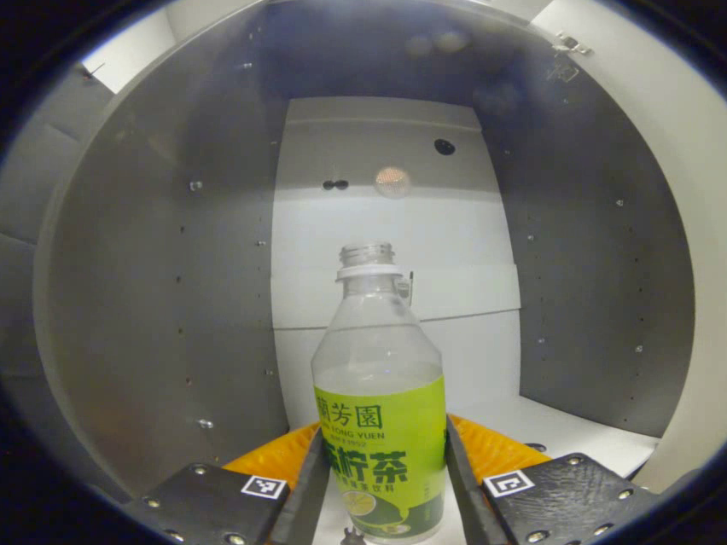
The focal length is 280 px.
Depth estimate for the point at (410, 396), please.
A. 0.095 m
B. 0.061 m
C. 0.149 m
A. 0.095 m
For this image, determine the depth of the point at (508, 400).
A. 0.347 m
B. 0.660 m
A. 0.347 m
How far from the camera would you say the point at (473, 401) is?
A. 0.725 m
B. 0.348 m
B. 0.348 m
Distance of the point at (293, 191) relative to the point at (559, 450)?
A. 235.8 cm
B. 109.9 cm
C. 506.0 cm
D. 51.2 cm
D. 51.2 cm
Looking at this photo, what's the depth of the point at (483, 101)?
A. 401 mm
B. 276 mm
A. 401 mm
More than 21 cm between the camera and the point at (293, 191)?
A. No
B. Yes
B. Yes
